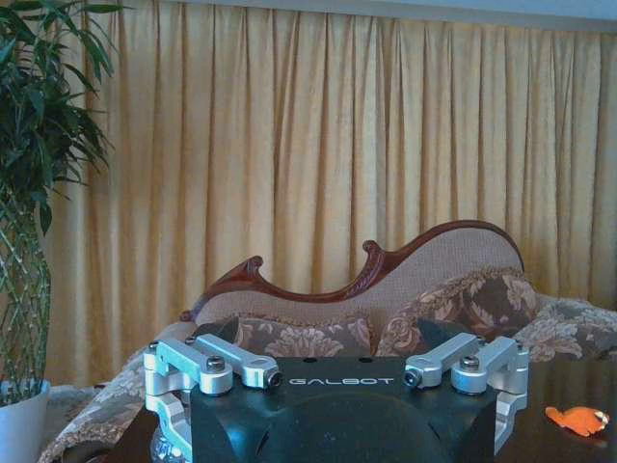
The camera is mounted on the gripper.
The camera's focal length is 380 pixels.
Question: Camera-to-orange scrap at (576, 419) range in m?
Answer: about 0.46 meters

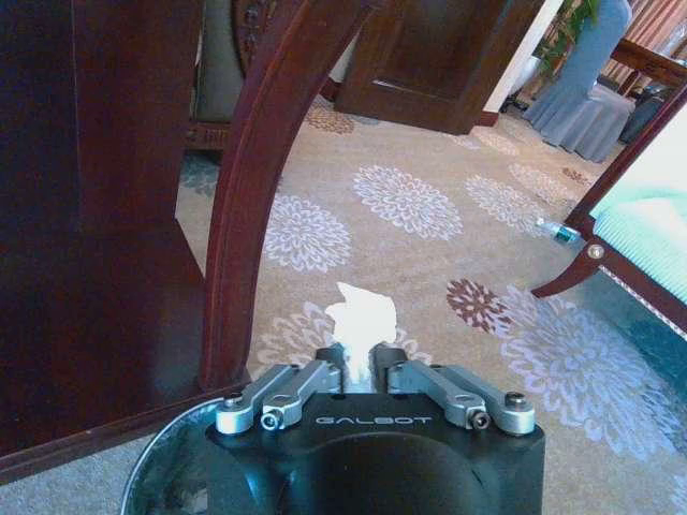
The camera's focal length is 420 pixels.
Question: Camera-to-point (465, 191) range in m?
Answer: about 1.81 meters

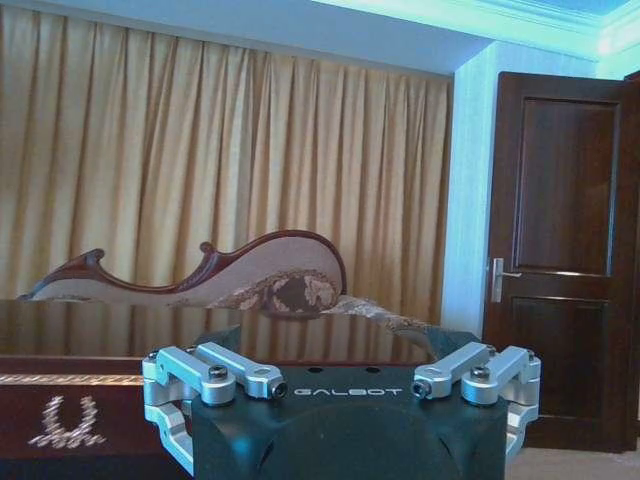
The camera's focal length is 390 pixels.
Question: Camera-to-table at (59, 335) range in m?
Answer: about 0.66 meters

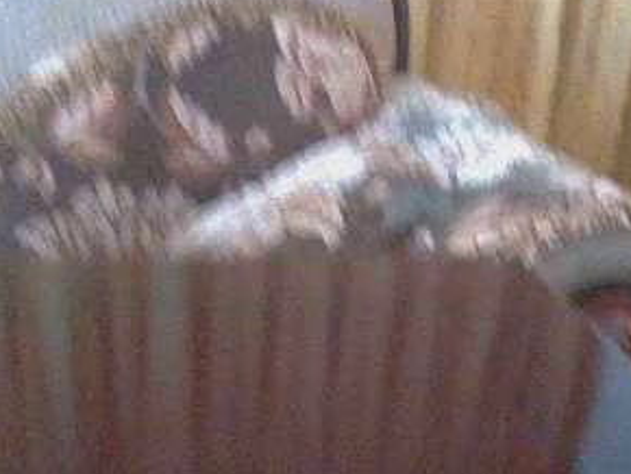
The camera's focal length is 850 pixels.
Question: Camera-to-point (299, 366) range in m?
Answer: about 0.37 meters

